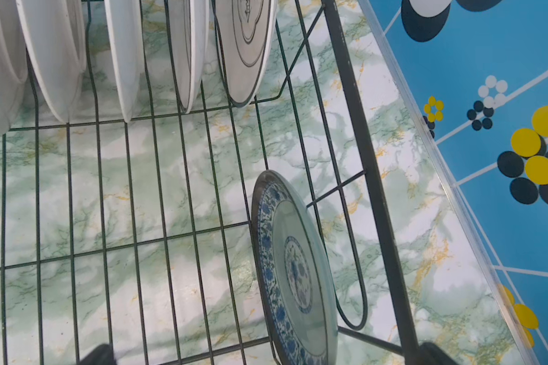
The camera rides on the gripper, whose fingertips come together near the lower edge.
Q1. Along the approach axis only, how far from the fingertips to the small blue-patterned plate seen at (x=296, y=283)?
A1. That'd be 0.099 m.

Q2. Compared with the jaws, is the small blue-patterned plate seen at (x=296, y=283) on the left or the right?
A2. From what I can see, right.

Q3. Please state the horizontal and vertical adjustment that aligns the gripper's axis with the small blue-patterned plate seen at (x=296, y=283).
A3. It's 0.025 m to the right and 0.062 m down.

